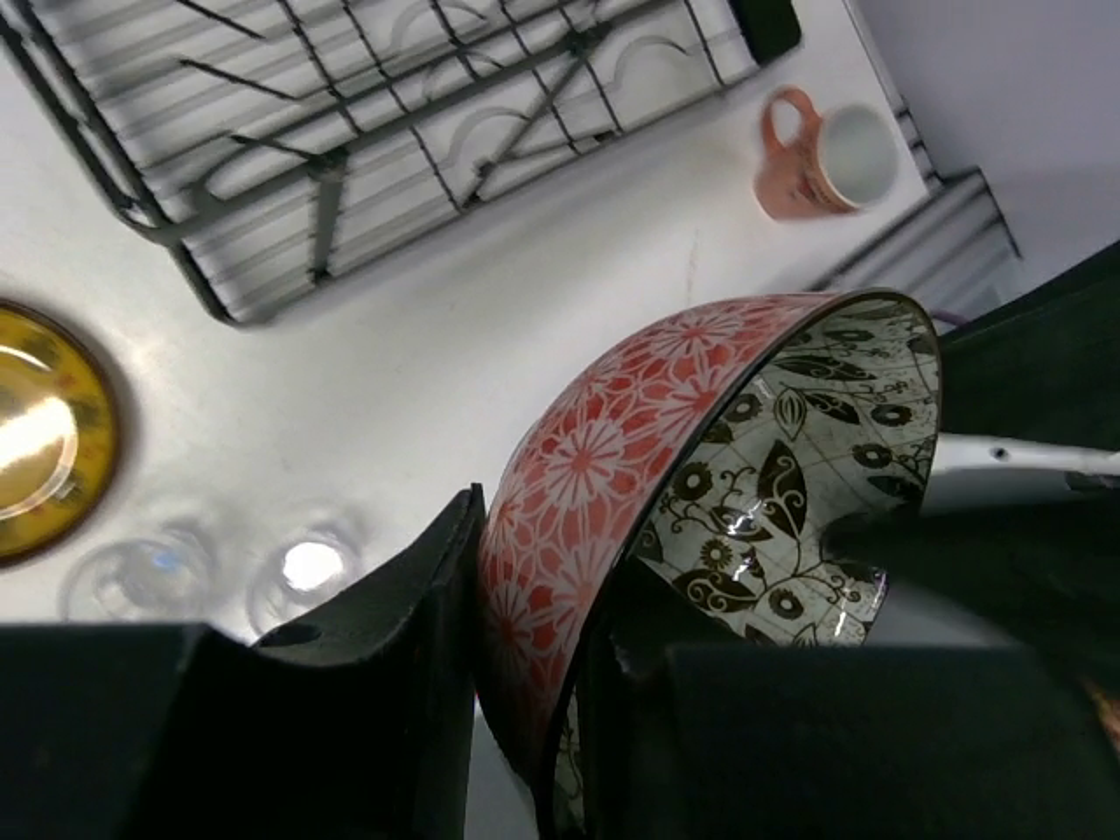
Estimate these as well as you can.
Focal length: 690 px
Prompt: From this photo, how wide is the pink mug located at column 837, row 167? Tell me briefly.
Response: Approximately 0.091 m.

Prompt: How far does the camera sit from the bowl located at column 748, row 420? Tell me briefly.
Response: That's 0.163 m.

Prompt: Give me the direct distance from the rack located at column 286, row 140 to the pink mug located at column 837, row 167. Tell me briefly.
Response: I get 0.349 m.

